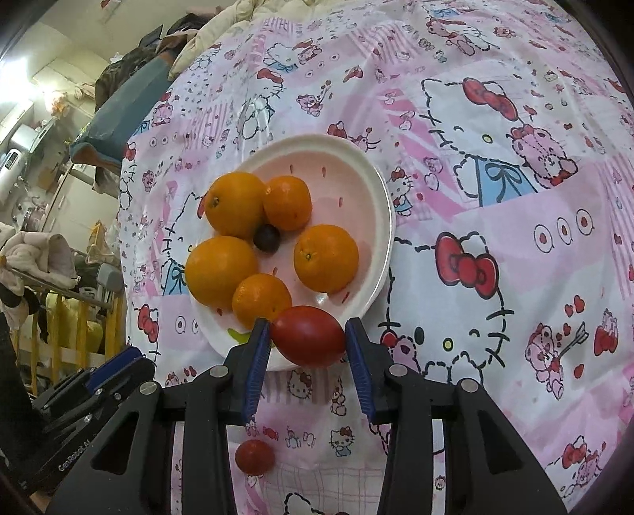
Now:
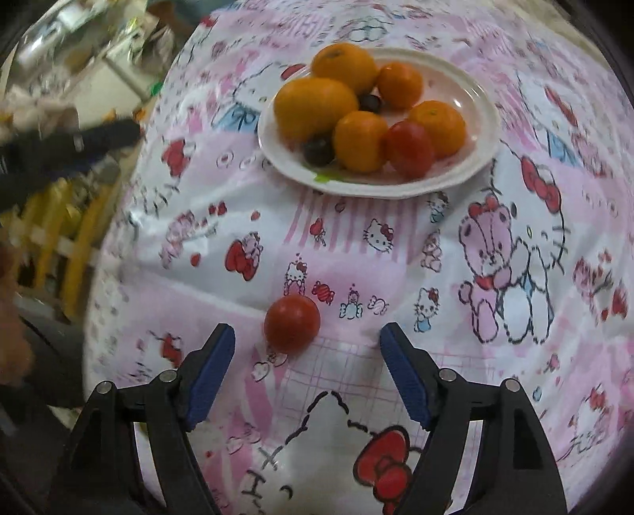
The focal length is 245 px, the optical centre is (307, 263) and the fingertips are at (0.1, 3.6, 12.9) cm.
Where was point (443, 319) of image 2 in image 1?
[360, 445]
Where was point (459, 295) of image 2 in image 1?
[370, 427]
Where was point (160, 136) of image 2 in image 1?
[131, 301]
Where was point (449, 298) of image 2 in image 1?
[362, 430]
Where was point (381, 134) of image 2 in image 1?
[269, 299]
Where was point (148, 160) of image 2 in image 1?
[130, 323]
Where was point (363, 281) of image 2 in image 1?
[293, 422]
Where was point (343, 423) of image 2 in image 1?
[309, 510]
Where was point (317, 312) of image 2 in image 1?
[268, 447]
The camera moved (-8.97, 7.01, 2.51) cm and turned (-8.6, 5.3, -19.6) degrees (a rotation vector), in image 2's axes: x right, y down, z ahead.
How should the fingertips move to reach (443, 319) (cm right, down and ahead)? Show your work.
Match in image 1: (360, 445)
Lens distortion: too large to triangulate
Estimated depth ≈ 11.4 cm
Right of the camera ≈ 7.3 cm
Down from the camera ≈ 3.0 cm
Offset = (right, down, depth) - fingertips = (7.3, 3.0, 11.4) - (0.1, 3.6, 12.9) = (7.2, -0.6, -1.5) cm
Would the fingertips close on that exact spot? no
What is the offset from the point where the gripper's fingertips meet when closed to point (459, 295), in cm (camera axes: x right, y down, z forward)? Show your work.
Match in image 1: (370, 427)
Lens distortion: too large to triangulate
Estimated depth ≈ 11.4 cm
Right of the camera ≈ 8.3 cm
Down from the camera ≈ 1.7 cm
Offset = (right, down, depth) - fingertips = (8.3, 1.7, 11.4) - (0.1, 3.6, 12.9) = (8.2, -1.9, -1.5) cm
Would the fingertips close on that exact spot? no
